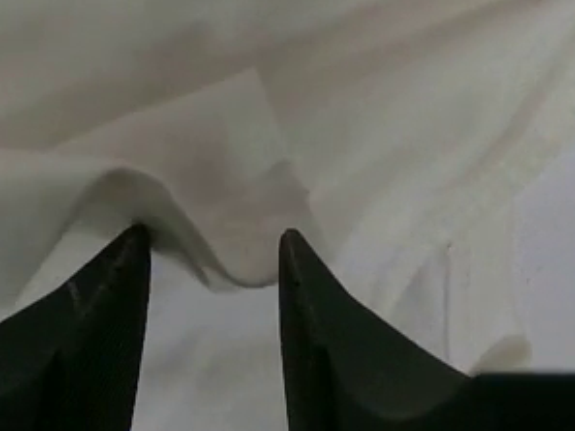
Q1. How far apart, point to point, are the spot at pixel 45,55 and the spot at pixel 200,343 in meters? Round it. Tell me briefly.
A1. Roughly 0.09 m.

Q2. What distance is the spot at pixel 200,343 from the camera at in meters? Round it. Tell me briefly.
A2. The spot at pixel 200,343 sits about 0.20 m away.

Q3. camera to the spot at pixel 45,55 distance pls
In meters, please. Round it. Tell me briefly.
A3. Its depth is about 0.15 m.

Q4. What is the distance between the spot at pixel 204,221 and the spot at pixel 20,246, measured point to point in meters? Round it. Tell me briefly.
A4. Around 0.04 m.

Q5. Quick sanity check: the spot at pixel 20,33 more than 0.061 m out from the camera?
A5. Yes

